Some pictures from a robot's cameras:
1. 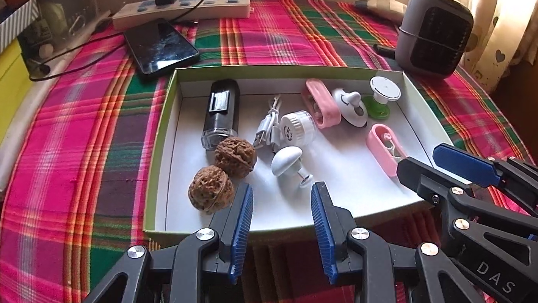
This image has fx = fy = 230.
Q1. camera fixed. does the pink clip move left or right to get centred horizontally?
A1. Left.

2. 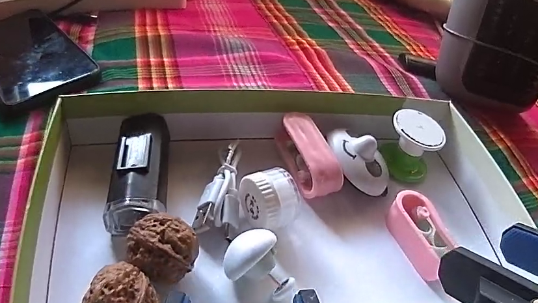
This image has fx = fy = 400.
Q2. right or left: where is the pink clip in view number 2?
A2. Right.

